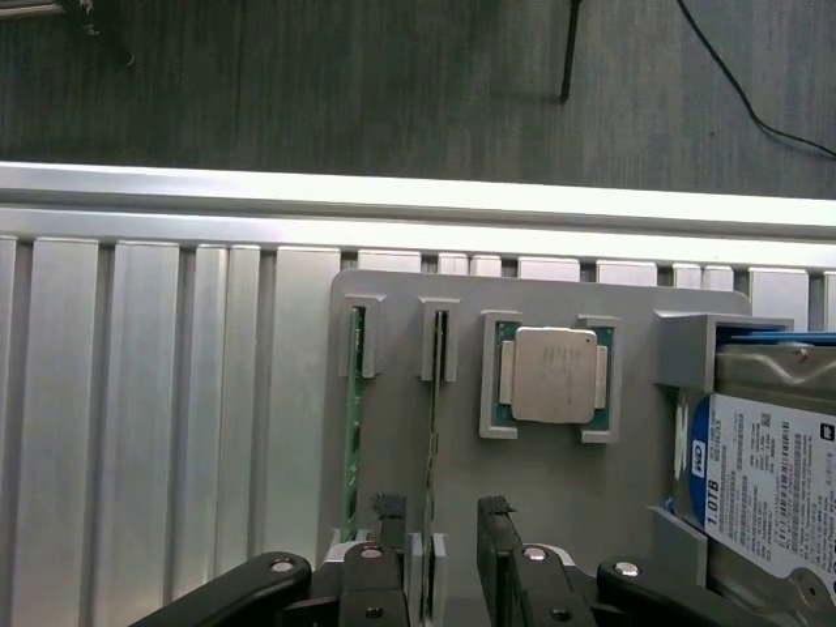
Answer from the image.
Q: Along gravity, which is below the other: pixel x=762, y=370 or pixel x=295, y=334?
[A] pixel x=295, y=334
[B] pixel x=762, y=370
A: A
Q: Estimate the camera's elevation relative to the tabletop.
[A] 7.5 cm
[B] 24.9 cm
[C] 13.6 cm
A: B
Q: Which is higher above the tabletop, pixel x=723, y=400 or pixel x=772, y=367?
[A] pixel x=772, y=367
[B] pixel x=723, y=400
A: A
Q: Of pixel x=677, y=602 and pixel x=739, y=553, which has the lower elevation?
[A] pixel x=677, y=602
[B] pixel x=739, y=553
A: B
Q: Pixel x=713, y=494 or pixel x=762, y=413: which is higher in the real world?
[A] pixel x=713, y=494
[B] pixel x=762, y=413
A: B
